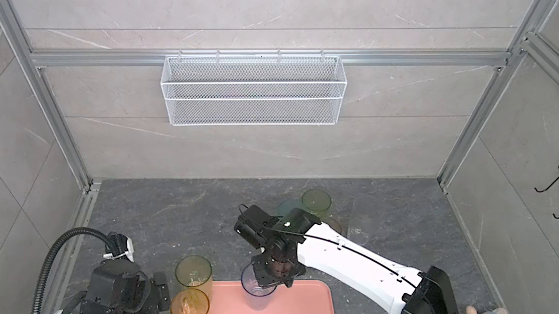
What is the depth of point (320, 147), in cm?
118.4
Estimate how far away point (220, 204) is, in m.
1.172
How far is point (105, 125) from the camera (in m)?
1.114
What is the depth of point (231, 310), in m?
0.941
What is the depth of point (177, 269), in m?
0.862
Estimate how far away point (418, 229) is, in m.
1.118
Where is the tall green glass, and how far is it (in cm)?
(190, 268), 86.3 cm
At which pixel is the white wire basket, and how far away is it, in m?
(207, 97), 0.957 m
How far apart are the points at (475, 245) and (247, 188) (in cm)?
71.0
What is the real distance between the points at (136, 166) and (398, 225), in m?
0.843
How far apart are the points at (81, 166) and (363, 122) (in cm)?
88.5
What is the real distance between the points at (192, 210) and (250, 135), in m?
0.292
